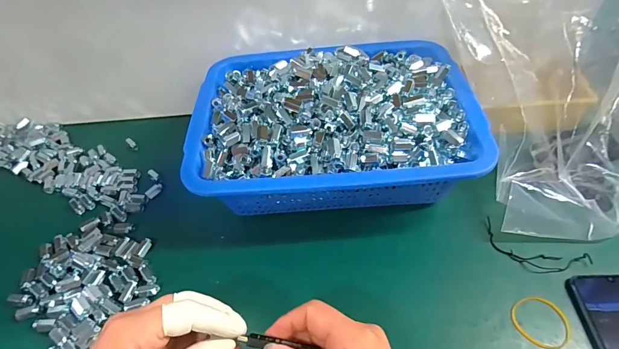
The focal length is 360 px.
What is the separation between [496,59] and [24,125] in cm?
65.6

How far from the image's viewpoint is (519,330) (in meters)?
0.32

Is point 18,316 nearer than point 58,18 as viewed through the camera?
Yes

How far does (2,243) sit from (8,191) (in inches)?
3.77

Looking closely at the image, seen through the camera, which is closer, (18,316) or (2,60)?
(18,316)

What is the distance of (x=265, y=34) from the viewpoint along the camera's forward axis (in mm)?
463

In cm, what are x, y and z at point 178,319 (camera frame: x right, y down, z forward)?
(-8.9, 9.9, 24.5)

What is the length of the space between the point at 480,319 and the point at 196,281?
0.28m

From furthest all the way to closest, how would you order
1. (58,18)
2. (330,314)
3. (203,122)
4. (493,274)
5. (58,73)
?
(58,73)
(58,18)
(203,122)
(493,274)
(330,314)

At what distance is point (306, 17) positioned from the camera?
0.45 metres

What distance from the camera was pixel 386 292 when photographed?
35.6cm

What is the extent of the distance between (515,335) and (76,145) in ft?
1.94

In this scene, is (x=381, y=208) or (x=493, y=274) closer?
(x=493, y=274)

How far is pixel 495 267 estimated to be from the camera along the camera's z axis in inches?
14.17

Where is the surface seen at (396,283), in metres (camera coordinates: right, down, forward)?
(0.087, 0.109, 0.361)

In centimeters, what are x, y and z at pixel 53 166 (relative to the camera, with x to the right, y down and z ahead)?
(-35.1, -1.0, 49.3)

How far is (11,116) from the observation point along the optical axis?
21.59 inches

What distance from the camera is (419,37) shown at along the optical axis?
467 mm

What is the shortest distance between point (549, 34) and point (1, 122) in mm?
770

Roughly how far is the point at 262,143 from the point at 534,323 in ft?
0.98

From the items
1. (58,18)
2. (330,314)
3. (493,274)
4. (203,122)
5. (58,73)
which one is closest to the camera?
(330,314)

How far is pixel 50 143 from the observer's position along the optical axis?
52.5 cm

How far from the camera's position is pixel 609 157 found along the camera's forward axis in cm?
41.7
